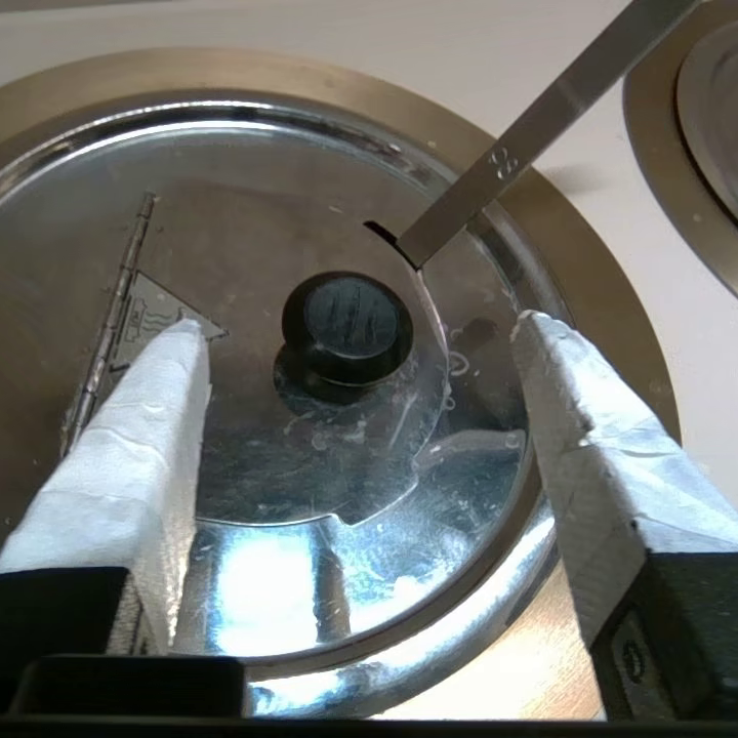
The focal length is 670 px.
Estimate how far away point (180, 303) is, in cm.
23.4
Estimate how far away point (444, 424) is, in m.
0.23
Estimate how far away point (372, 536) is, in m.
0.20
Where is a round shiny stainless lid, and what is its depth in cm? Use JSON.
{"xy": [373, 551], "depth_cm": 20.1}
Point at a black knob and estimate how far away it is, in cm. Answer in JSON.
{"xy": [346, 321], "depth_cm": 21.7}
